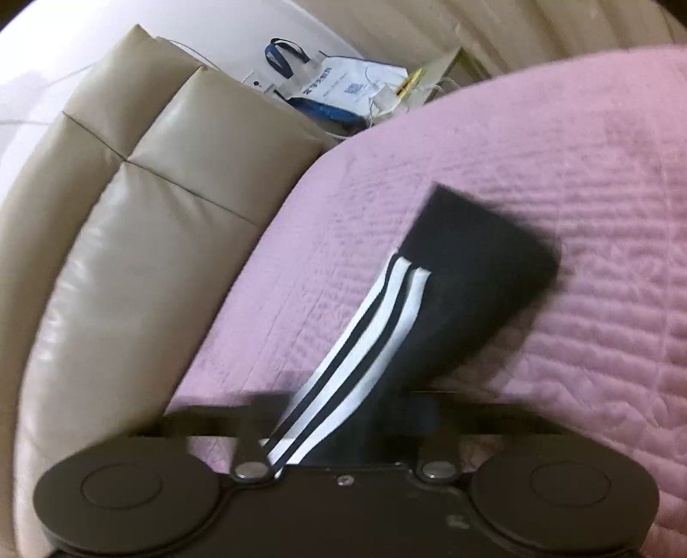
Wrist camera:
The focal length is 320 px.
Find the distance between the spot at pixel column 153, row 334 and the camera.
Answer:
20.1 inches
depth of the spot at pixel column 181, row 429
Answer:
2.8 inches
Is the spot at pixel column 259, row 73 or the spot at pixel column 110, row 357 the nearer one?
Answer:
the spot at pixel column 110, row 357
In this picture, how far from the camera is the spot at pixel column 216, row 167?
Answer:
20.9 inches
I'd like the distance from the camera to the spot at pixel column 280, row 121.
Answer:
23.1 inches
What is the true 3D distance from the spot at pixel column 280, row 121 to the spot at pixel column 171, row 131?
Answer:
9.0 inches
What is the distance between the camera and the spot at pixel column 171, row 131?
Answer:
19.6 inches
